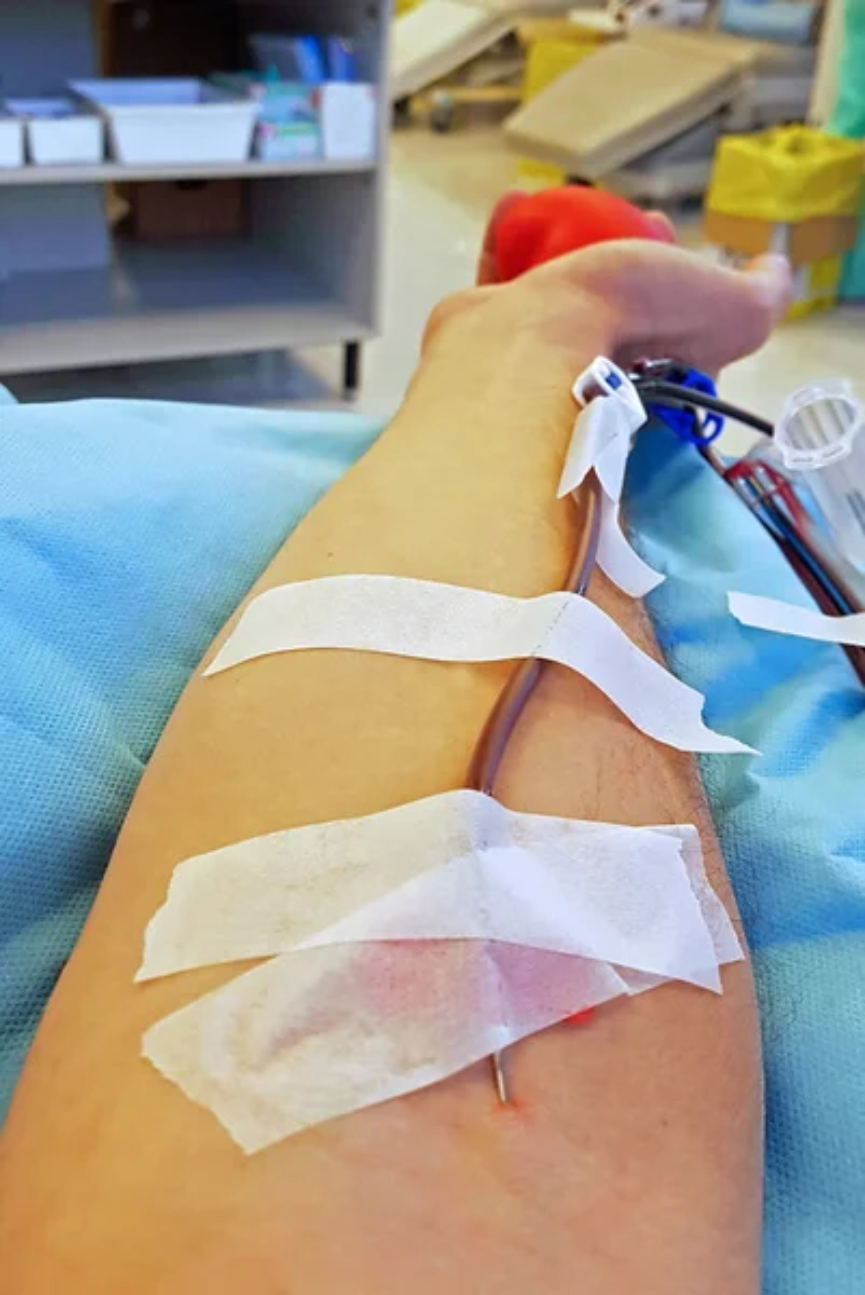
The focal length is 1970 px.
depth of the red squeeze ball ... 71cm
